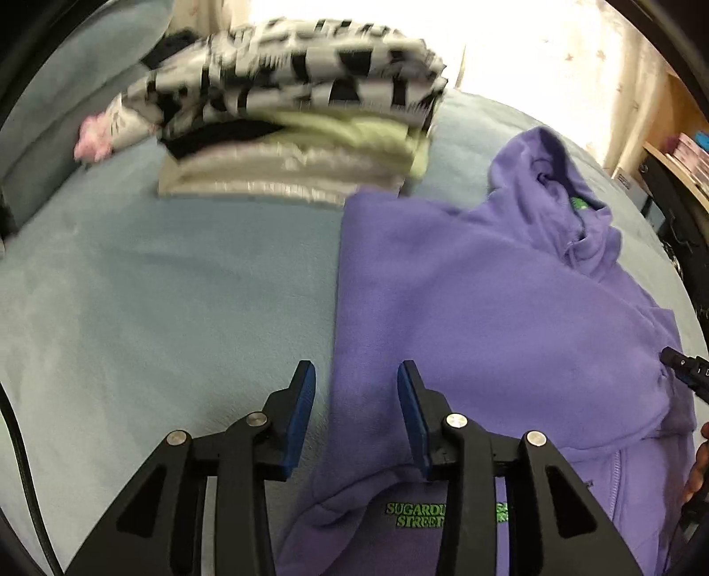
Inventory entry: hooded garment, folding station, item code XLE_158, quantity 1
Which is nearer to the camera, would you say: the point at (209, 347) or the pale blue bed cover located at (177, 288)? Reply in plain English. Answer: Between the point at (209, 347) and the pale blue bed cover located at (177, 288), the lens is nearest to the point at (209, 347).
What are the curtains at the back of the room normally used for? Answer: They are normally used to cover a window for privacy and to block out light.
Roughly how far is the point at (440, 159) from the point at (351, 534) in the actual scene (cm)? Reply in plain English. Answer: Taking depth into account, the point at (440, 159) and the point at (351, 534) are 39.4 cm apart.
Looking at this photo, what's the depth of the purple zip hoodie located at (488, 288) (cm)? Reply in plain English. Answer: The estimated depth of the purple zip hoodie located at (488, 288) from the camera is 16.5 cm.
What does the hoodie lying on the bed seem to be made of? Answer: It seems to be made of soft fabric, such as fleece or sweatshirt cotton.
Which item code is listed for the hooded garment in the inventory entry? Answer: The item code listed is XLE_158.
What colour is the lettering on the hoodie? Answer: Green
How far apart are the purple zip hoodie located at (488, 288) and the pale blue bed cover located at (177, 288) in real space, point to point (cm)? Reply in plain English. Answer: The direct distance between the purple zip hoodie located at (488, 288) and the pale blue bed cover located at (177, 288) works out to 21.6 cm.
